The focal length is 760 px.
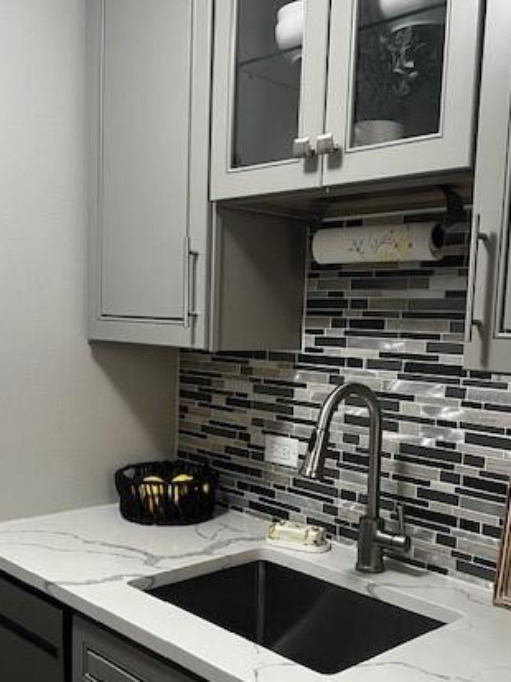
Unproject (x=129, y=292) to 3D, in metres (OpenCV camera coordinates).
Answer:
(-0.31, -0.12, 1.87)

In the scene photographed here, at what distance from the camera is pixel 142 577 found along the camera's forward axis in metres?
1.52

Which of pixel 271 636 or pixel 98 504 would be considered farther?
pixel 98 504

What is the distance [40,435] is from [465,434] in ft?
3.49

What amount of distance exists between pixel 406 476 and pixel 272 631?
1.57ft

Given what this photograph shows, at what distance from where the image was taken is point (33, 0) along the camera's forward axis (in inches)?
74.0

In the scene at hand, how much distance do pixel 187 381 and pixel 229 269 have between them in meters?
0.60

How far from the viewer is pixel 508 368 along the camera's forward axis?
118cm

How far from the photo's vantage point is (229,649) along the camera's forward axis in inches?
47.2

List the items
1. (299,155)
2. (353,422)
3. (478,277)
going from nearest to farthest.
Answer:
1. (478,277)
2. (299,155)
3. (353,422)

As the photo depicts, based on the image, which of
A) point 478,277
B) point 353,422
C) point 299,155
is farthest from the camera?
point 353,422

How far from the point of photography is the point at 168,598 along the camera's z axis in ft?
5.21

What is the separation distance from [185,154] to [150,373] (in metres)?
0.70

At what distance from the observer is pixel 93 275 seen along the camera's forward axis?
197 cm

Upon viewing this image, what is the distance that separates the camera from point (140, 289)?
1833 millimetres

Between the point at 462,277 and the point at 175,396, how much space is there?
98 centimetres

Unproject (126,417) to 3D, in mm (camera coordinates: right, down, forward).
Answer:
(-366, 217, 2126)

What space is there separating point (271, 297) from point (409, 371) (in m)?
0.38

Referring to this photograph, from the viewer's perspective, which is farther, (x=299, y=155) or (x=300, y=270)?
(x=300, y=270)

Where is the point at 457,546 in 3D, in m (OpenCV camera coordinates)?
(0.42, 0.43, 1.58)

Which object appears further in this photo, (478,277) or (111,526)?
(111,526)

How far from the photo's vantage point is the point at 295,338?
1901mm

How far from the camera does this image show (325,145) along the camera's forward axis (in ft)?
4.63
